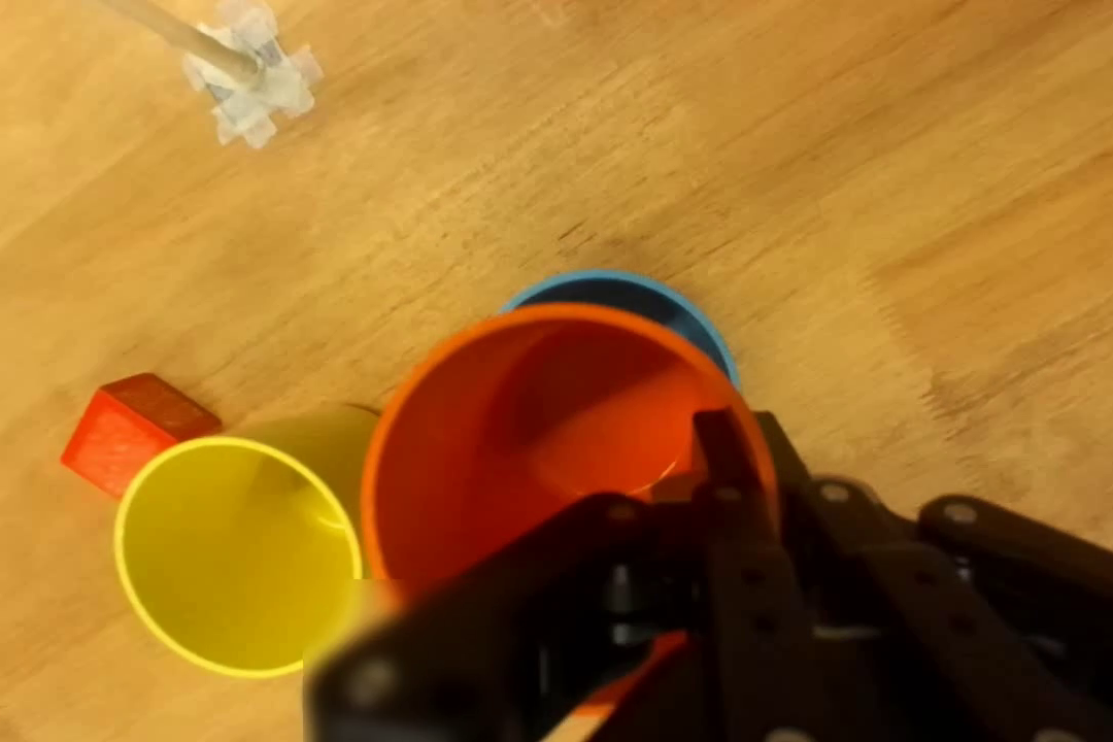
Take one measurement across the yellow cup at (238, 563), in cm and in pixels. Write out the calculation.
Real span: about 8.0 cm
Endpoints: (229, 674), (250, 426)
Span in pixels = sqrt((250 - 229)^2 + (674 - 426)^2) = 249 px
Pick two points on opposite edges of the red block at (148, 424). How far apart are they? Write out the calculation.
Real span: about 4.6 cm
Endpoints: (105, 490), (173, 388)
Span in pixels = sqrt((173 - 105)^2 + (490 - 388)^2) = 123 px
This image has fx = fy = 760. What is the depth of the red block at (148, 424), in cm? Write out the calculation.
Depth = focal length * real span / span in pixels = 760 * 4.6 / 123 = 28.4 cm
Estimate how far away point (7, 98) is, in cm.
29.2
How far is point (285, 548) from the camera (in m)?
0.292
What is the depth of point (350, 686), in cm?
8.4
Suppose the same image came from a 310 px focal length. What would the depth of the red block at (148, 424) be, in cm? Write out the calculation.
Depth = focal length * real span / span in pixels = 310 * 4.6 / 123 = 11.6 cm
